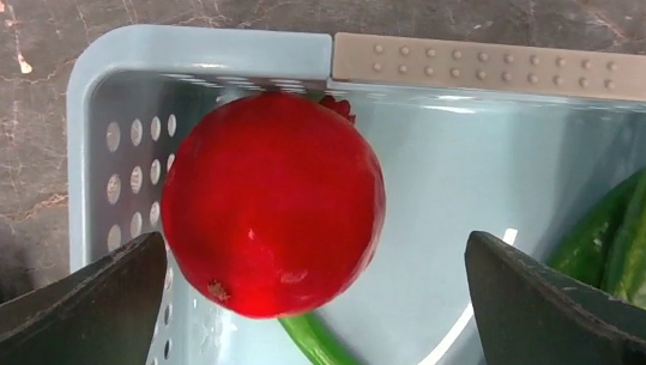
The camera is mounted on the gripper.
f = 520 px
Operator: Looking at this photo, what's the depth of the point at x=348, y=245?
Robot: roughly 15.4 cm
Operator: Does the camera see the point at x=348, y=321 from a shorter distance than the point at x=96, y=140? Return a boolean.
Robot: false
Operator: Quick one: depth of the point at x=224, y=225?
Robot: roughly 14.6 cm
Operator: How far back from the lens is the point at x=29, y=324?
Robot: roughly 8.4 cm
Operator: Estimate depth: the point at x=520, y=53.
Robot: roughly 12.4 cm
